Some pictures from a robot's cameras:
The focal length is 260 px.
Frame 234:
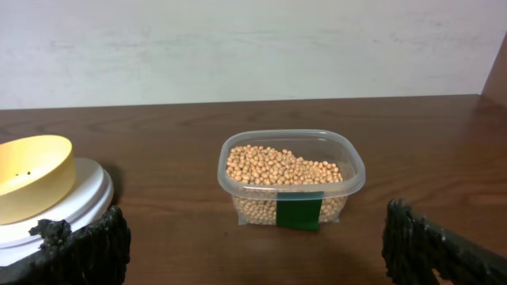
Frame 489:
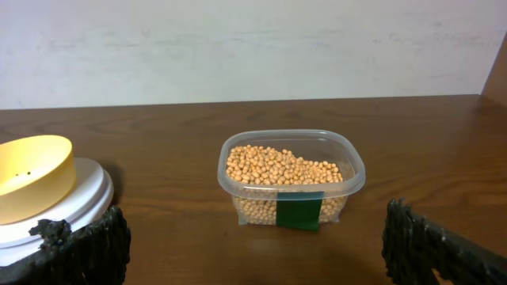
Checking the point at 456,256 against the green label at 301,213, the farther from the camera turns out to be the green label at 301,213.
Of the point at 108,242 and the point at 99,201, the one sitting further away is the point at 99,201.
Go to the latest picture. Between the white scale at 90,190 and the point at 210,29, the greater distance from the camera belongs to the point at 210,29.
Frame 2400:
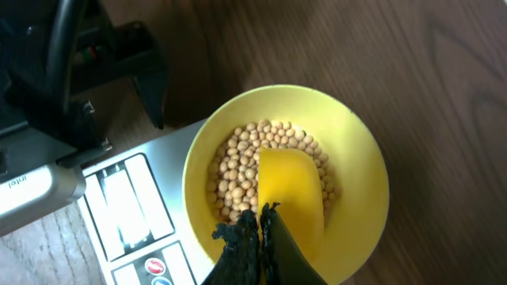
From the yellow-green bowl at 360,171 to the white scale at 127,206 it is 0.17 m.
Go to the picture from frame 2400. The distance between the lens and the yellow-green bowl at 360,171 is 0.17 m.
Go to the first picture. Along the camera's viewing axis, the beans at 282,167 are 0.29 m out.
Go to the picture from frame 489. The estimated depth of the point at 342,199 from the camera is 0.26 m.
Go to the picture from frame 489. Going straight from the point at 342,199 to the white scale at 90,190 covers 0.29 m.
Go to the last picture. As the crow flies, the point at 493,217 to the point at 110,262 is 0.34 m.
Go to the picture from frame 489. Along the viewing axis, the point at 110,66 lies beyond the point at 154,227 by 0.25 m.
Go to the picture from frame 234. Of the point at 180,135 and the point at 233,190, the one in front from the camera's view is the point at 233,190.
